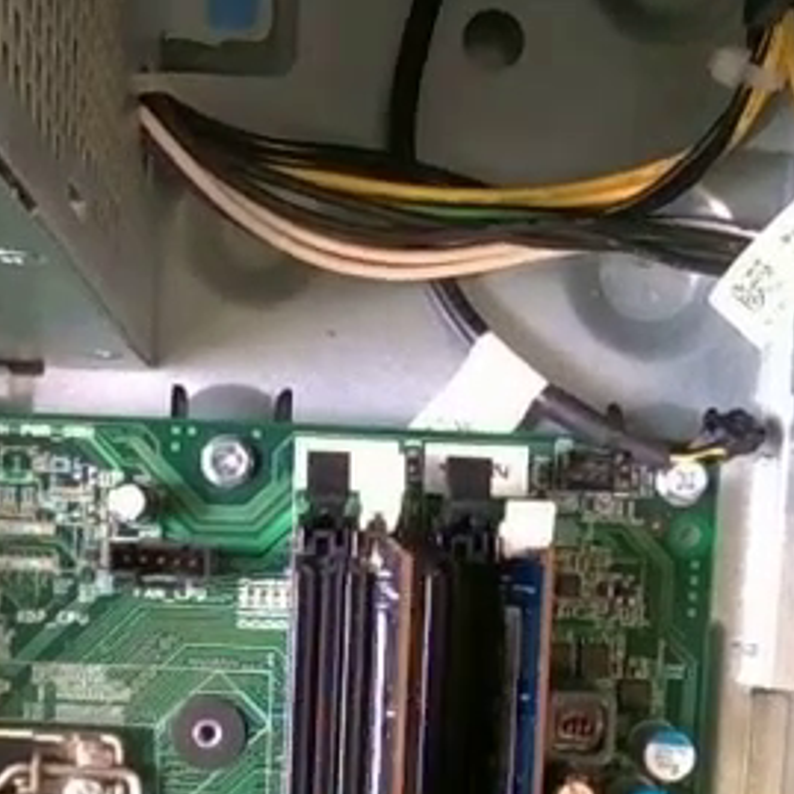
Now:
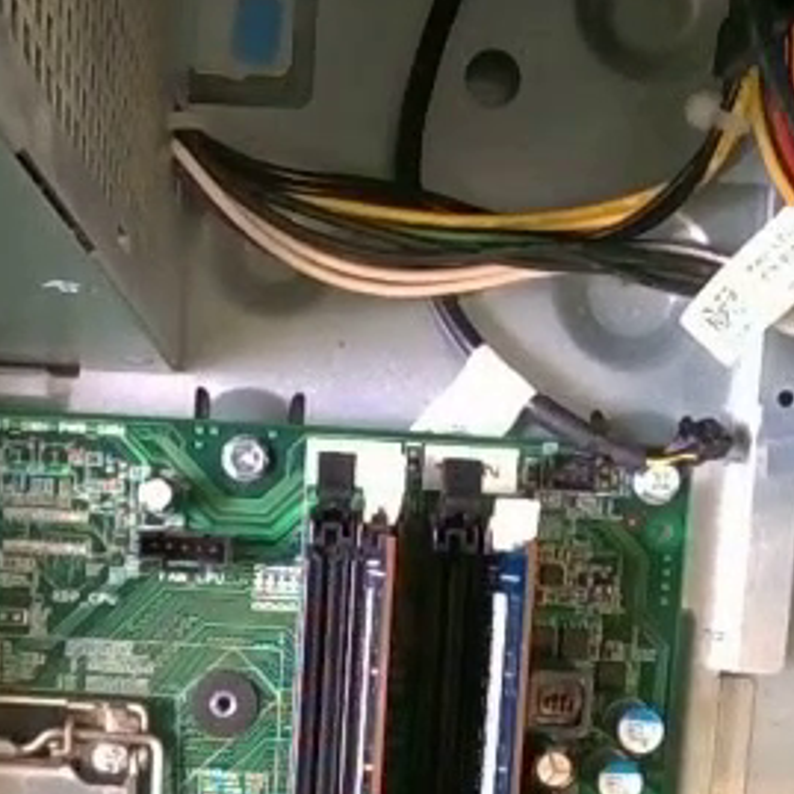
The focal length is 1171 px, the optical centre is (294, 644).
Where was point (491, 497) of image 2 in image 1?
[501, 500]
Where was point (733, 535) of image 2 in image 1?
[764, 538]
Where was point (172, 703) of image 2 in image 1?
[150, 734]
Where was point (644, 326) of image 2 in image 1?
[663, 310]
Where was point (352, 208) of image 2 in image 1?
[342, 182]
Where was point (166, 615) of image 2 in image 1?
[142, 636]
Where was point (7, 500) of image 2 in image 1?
out of view
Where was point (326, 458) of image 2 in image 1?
[316, 460]
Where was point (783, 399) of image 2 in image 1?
out of view
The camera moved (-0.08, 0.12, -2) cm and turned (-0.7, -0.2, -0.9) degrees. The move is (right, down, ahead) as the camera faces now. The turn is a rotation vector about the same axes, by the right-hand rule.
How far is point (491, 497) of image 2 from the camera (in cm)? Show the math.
Same point in image 1: (501, 500)
Lens distortion: small
With the camera's turn undone = (501, 500) rotated by (0.7, 0.2, 0.9) degrees = (508, 489)
Parallax in x = 508 - 491 = 17 px
Pixels from centre = 508 - 294 = 214 px
Depth = (focal length · move right - pixels from centre · move ahead) / parallax = (1171 · (-0.08) - 214 · (-2)) / 17 = (-93.68 - (-428)) / 17 = 334.32 / 17 = 19.7 cm
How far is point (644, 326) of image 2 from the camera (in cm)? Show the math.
Same point in image 1: (663, 310)
Lens distortion: small
With the camera's turn undone = (663, 310) rotated by (0.7, 0.2, 0.9) degrees = (674, 300)
Parallax in x = 674 - 644 = 30 px
Pixels from centre = 674 - 294 = 380 px
Depth = (focal length · move right - pixels from centre · move ahead) / parallax = (1171 · (-0.08) - 380 · (-2)) / 30 = (-93.68 - (-760)) / 30 = 666.32 / 30 = 22.2 cm
